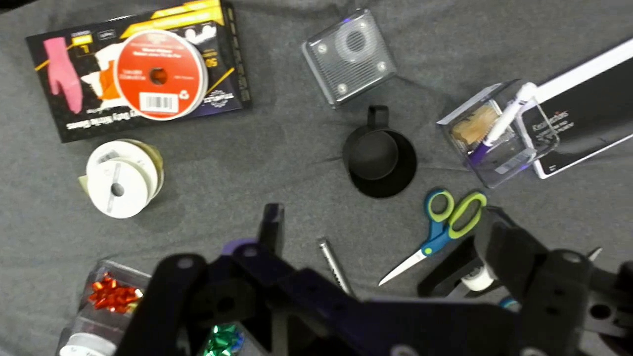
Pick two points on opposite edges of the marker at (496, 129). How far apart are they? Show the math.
Physical span: about 13.0 cm
Endpoints: (471, 162), (533, 83)
Apparent span = sqrt((533 - 471)^2 + (162 - 83)^2) = 100 px
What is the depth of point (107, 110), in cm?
46.3
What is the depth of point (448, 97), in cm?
50.8
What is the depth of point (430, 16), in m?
0.482
